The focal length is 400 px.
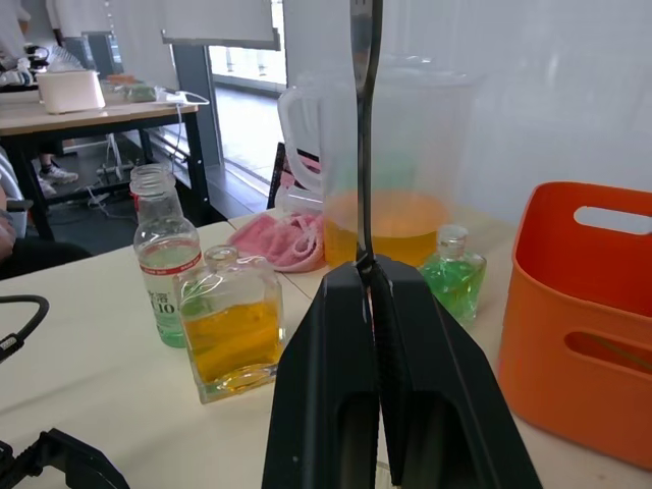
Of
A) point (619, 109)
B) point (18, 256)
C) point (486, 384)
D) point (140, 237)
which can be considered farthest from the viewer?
point (18, 256)

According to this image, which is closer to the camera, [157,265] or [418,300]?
[418,300]

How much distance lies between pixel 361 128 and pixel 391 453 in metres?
0.066

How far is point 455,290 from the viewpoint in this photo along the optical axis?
1.355ft

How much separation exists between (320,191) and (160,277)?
0.751 feet

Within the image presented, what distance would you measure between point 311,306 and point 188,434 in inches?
12.94

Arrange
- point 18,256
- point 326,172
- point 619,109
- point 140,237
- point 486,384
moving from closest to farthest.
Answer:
point 486,384
point 140,237
point 326,172
point 619,109
point 18,256

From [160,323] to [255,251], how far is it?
0.683ft

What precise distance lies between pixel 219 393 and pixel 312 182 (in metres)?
0.274

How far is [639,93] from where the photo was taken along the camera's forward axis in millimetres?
598

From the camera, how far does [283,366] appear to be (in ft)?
0.219

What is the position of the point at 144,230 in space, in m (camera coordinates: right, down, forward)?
(-0.172, -0.008, 0.386)

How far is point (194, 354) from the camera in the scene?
1.138ft

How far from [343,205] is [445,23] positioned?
56.1 centimetres

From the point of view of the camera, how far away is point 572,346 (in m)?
0.291

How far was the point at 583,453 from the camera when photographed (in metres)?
0.320

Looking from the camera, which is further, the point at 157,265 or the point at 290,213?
the point at 290,213

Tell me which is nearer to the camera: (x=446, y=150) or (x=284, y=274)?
(x=446, y=150)

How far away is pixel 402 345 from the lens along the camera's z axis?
2.52 inches

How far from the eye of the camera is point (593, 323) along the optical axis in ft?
0.868

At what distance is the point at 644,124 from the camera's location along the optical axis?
1.972ft

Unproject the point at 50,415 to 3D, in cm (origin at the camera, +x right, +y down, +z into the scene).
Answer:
(-24.4, 15.8, 35.7)

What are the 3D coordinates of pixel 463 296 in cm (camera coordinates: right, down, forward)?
(15.2, 6.2, 43.1)
